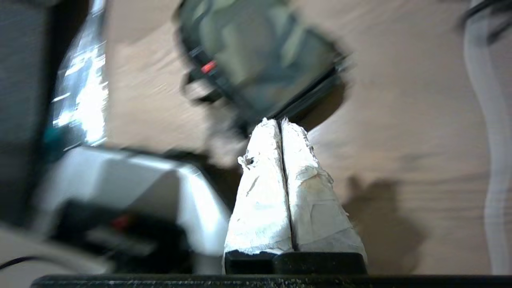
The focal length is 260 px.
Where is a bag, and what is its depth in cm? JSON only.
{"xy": [269, 64], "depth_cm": 47.1}
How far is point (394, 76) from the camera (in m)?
0.580
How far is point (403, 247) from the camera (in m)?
0.579
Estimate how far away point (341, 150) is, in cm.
60.7
